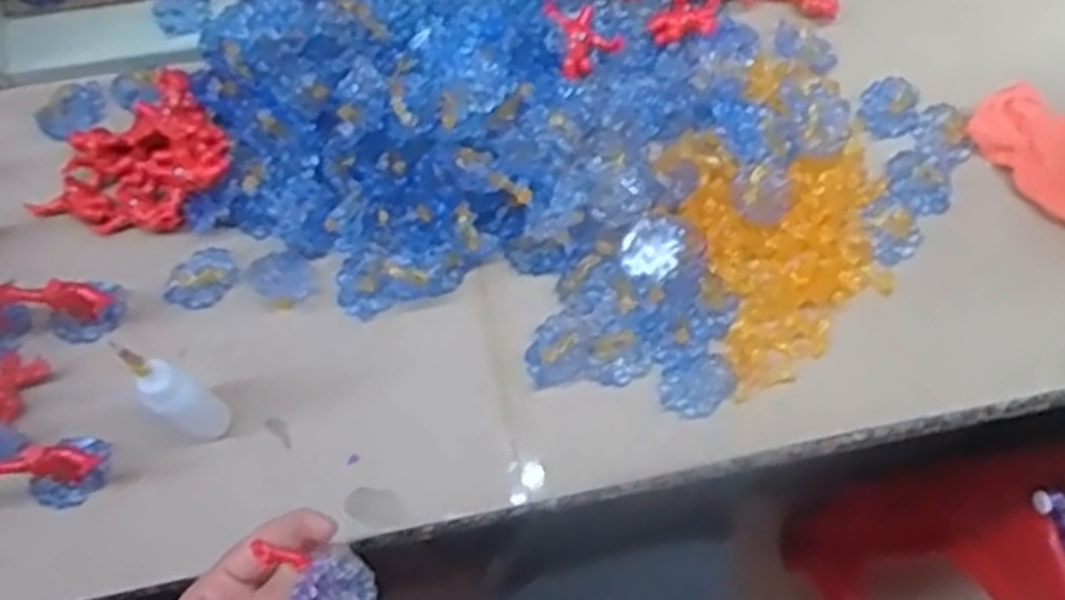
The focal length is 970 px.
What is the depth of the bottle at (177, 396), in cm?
44.2
